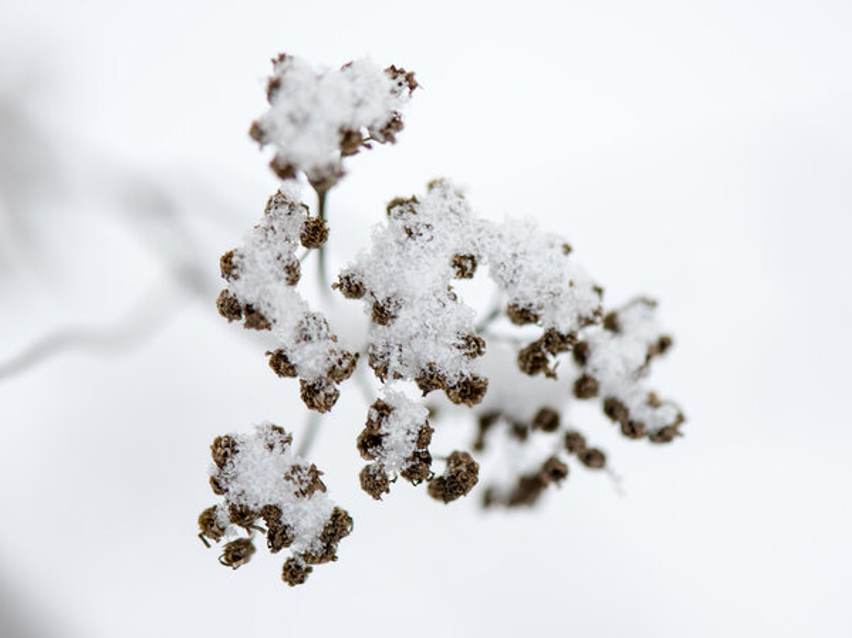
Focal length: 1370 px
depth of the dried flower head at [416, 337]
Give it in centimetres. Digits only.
17.6
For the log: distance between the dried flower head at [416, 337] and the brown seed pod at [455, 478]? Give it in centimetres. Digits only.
2.2
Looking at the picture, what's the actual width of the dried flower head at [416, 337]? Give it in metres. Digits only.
0.062
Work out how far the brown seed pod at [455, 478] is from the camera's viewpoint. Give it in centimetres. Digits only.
18.6
